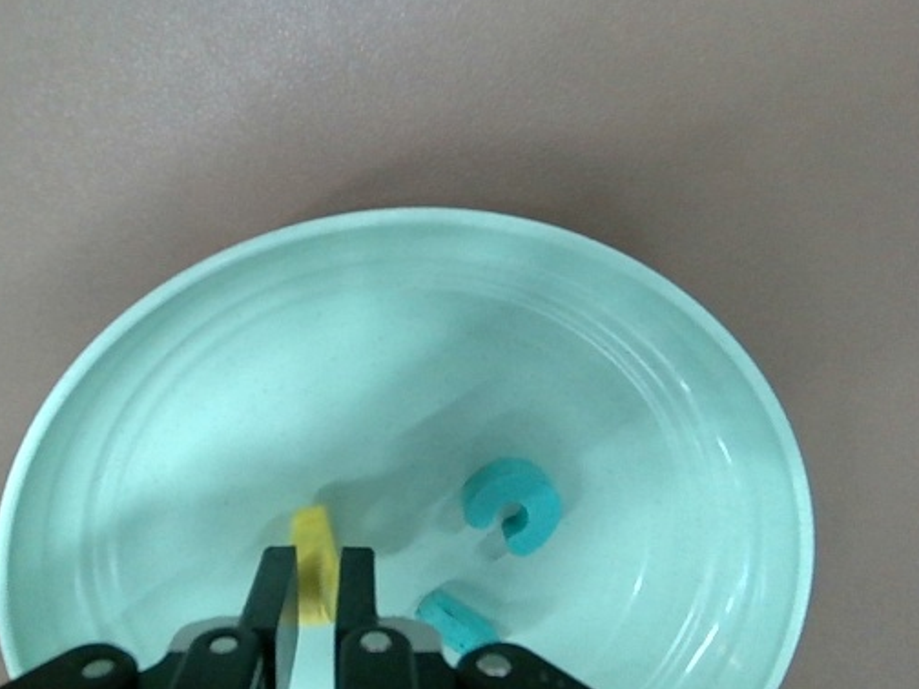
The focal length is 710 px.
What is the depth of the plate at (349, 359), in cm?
16.4
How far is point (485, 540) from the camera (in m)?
0.189
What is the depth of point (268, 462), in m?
0.181
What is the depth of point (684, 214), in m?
0.174
